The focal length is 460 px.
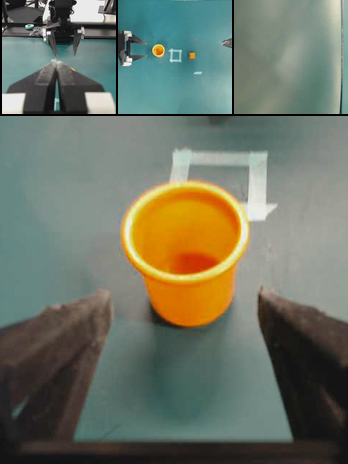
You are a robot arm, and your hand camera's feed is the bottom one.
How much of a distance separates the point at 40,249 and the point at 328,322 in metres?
0.20

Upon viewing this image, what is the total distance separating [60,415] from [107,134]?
25.3 cm

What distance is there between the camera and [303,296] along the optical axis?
247 mm

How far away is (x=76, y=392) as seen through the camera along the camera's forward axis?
0.13 metres

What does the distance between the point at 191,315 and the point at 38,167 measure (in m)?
0.17

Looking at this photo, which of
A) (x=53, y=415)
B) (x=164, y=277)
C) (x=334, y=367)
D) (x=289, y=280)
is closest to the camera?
(x=334, y=367)

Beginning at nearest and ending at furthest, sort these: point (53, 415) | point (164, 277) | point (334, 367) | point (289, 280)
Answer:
point (334, 367), point (53, 415), point (164, 277), point (289, 280)

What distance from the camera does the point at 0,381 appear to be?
3.56 inches

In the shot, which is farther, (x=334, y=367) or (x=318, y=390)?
(x=318, y=390)

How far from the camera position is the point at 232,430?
0.21 metres

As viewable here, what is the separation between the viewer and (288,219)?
0.28 metres

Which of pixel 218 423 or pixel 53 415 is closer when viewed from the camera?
pixel 53 415

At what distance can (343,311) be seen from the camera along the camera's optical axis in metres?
0.24

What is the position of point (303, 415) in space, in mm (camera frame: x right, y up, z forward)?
(35, -34, 126)

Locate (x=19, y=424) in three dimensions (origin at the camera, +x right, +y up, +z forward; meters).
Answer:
(-0.042, -0.036, 0.125)

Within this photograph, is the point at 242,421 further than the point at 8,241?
No

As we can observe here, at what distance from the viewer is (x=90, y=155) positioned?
12.66 inches

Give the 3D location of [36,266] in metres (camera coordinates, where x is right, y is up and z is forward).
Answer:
(-0.081, 0.013, 0.272)

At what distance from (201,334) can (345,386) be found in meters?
0.15

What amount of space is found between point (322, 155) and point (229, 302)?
5.23 inches

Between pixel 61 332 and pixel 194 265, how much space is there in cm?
14.4

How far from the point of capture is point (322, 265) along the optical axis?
25.7 centimetres

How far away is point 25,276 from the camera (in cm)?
26.9
